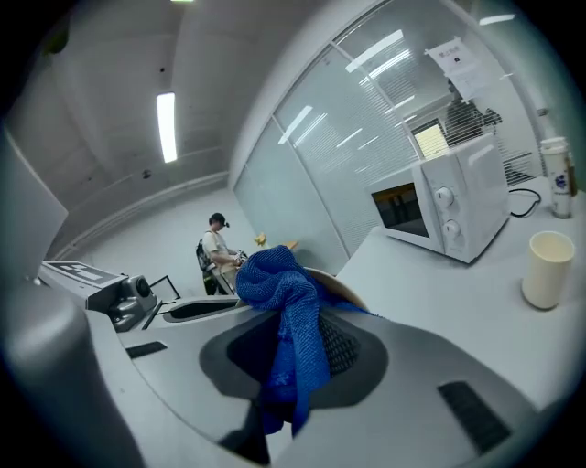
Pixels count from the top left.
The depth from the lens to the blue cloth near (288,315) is 8 cm.
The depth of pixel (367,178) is 113 cm.
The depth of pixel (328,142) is 122 cm.
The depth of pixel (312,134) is 128 cm.
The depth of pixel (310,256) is 212 cm.
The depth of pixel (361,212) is 131 cm.
